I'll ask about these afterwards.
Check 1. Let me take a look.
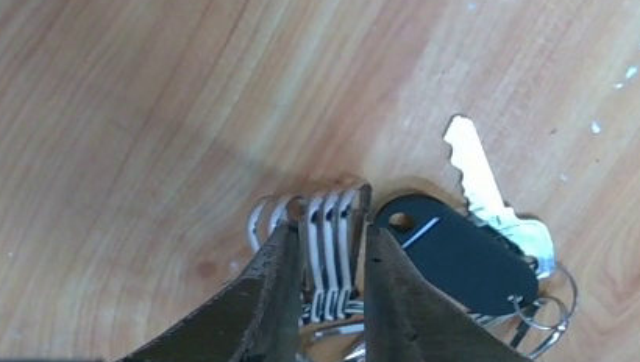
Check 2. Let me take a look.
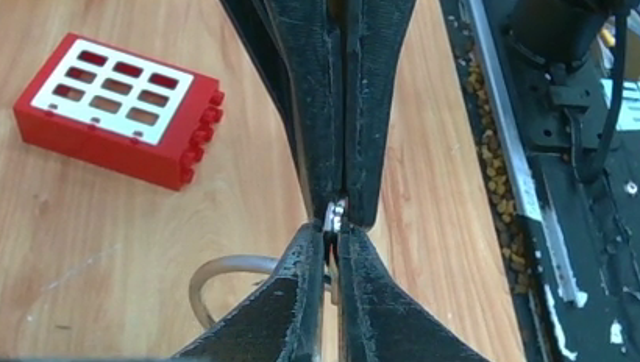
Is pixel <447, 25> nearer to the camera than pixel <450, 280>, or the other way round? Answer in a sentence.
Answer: The nearer to the camera, of pixel <450, 280> and pixel <447, 25>, is pixel <450, 280>.
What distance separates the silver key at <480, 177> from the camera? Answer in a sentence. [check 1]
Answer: The z-distance from the camera to the silver key at <480, 177> is 0.169 m.
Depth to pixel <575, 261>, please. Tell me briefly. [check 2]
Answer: The distance between the lens and pixel <575, 261> is 0.408 m.
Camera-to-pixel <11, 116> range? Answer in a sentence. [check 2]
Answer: The estimated depth of pixel <11, 116> from the camera is 0.401 m.
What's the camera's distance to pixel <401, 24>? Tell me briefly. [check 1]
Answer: The depth of pixel <401, 24> is 0.153 m.
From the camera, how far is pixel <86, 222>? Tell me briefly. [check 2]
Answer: Pixel <86, 222> appears at a camera distance of 0.371 m.
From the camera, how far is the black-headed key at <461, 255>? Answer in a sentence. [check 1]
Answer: The image puts the black-headed key at <461, 255> at a depth of 0.173 m.
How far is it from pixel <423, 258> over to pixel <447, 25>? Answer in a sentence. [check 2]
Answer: The real-world distance between pixel <423, 258> and pixel <447, 25> is approximately 0.220 m.
